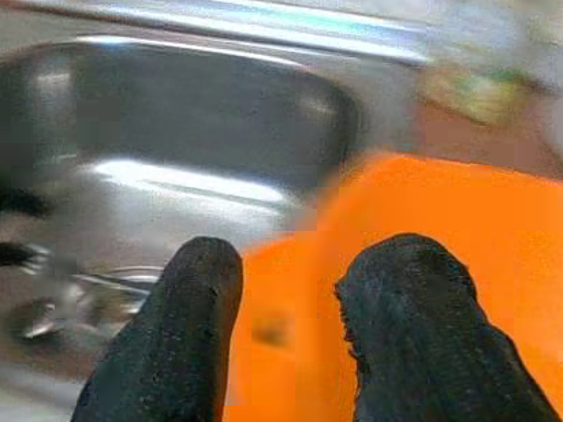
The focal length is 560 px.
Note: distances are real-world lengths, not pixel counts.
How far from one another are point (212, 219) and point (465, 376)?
49.6 centimetres

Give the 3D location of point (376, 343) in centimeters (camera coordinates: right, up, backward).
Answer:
(1.4, -2.0, -8.3)

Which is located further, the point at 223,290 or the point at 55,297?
the point at 55,297

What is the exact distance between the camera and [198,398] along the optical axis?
2.47 inches

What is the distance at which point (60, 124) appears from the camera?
54.3cm

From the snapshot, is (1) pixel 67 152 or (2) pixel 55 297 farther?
(1) pixel 67 152

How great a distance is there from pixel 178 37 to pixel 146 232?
0.195 metres

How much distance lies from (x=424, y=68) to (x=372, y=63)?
50 millimetres

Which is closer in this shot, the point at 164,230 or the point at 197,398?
the point at 197,398

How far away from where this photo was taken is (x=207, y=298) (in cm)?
8.1

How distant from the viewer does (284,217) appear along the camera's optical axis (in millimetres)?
551

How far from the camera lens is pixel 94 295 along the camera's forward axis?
47.5 centimetres

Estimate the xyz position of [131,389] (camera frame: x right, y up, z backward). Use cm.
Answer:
(-1.7, -2.1, -6.3)

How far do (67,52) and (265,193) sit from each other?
0.239m

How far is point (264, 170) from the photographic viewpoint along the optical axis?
0.559 metres

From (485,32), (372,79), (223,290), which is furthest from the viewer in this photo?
(372,79)

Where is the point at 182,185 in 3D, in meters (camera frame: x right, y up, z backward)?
(-0.106, 0.027, -0.579)

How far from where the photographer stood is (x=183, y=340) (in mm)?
70

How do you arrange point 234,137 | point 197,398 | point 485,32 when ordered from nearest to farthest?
point 197,398 → point 485,32 → point 234,137

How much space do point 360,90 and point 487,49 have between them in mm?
103

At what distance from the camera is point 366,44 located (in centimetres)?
53.2

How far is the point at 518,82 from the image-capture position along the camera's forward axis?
43.2cm
